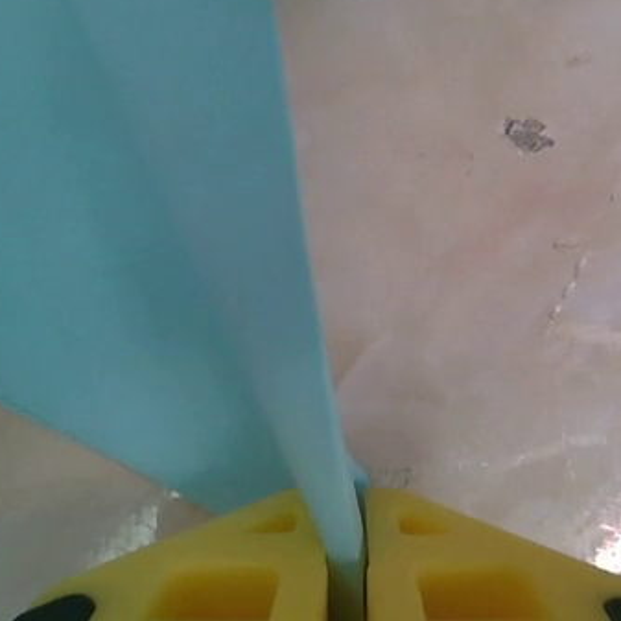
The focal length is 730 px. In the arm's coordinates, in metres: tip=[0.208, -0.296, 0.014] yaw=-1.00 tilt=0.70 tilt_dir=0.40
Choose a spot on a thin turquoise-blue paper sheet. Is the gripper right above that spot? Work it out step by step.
Thin turquoise-blue paper sheet: at (30, 142)
Spot straight below the gripper: (345, 519)
Error right in the image ≈ -0.047 m
Error up in the image ≈ 0.053 m
Image right, in the arm's axes = (cos(yaw), sin(yaw)) = (cos(-1.00), sin(-1.00)) = (0.540, -0.841)
Image up, in the arm's axes = (-sin(yaw), cos(yaw)) = (0.841, 0.540)
Move = error right · image right + error up · image up = -0.047 · (0.540, -0.841) + 0.053 · (0.841, 0.540) = (0.019, 0.068) m
New position = tip + move = (0.208, -0.296) + (0.019, 0.068) = (0.227, -0.228) m
Distance to move = √(0.019² + 0.068²) = 0.071 m
Lined up (within 0.02 m)? 0.071 ≥ 0.02, so no
